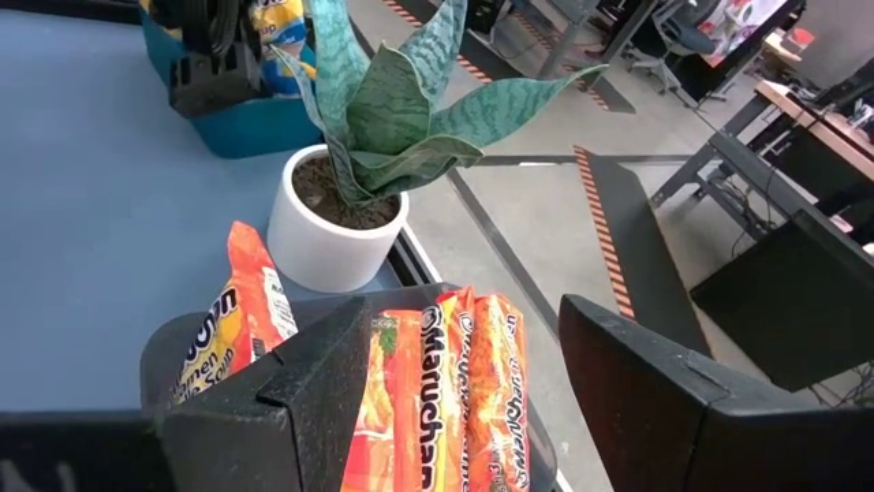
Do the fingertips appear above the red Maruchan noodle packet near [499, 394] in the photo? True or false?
True.
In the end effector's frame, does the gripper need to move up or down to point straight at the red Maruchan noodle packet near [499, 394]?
down
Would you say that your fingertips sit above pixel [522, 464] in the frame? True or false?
True.
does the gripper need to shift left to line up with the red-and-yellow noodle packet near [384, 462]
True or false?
True.
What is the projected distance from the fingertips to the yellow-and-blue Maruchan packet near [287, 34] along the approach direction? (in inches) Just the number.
12.9
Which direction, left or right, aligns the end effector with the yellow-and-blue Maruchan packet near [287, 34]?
left
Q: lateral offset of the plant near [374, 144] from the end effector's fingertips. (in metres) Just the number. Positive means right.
-0.047
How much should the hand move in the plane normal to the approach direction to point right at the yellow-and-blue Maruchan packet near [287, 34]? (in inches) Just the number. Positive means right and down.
-5.5, -3.6
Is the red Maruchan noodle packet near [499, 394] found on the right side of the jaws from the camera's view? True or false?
True.
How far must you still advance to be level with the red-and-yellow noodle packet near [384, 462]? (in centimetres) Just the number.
4.1
